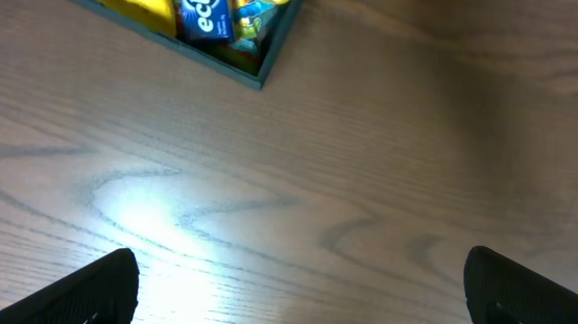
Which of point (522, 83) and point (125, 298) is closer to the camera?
point (125, 298)

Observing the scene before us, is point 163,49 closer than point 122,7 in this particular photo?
No

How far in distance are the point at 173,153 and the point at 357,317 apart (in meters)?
0.250

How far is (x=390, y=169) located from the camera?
13.41 inches

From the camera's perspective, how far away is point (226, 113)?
319mm

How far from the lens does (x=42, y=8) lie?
29.4cm

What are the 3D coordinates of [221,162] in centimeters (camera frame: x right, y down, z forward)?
(-6.4, 0.0, 32.5)

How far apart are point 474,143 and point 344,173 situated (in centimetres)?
14.0

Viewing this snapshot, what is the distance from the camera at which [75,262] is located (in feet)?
1.063

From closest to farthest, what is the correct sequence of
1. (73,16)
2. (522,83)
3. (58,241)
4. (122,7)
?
(122,7) < (73,16) < (58,241) < (522,83)

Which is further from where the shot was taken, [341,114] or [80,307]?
[341,114]

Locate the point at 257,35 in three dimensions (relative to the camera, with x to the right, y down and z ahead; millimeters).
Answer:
(-27, -106, 281)

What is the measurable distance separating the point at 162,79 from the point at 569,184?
0.437 meters

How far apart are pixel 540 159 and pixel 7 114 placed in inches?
20.64

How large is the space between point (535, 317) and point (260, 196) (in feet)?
0.910

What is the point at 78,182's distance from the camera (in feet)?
1.034

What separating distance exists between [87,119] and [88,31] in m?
0.078

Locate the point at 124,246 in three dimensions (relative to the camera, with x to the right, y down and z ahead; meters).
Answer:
(-0.156, 0.080, 0.326)

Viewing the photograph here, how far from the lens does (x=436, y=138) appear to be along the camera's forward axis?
341 millimetres

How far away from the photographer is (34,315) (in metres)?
0.064

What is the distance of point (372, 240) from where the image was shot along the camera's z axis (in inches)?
13.71

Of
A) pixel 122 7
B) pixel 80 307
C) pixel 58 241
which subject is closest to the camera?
pixel 80 307

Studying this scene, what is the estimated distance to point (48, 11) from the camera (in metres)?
0.295
